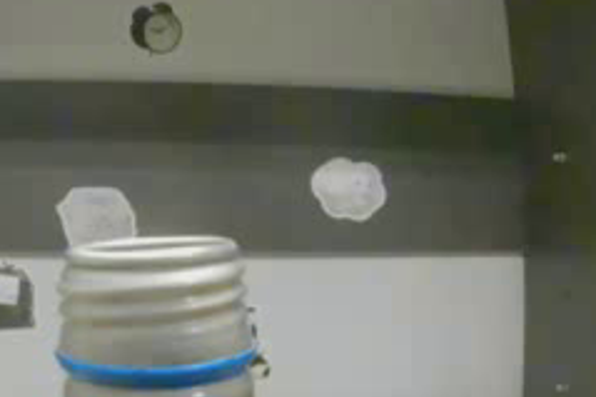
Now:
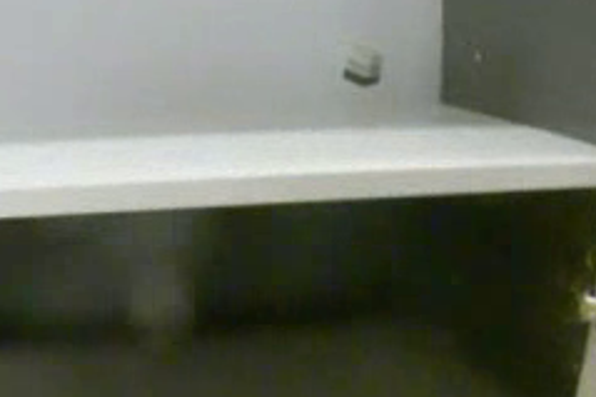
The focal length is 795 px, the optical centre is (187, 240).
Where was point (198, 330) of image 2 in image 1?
out of view
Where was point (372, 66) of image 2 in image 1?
out of view
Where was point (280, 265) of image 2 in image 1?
out of view
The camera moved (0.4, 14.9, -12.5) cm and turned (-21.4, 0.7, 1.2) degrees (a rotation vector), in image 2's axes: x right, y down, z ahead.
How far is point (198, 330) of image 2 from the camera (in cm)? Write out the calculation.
Same point in image 1: out of view, so can't triangulate
Depth by eye ≈ 60.4 cm
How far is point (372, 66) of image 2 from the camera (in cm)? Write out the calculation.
Same point in image 1: out of view, so can't triangulate
Depth by eye ≈ 63.6 cm
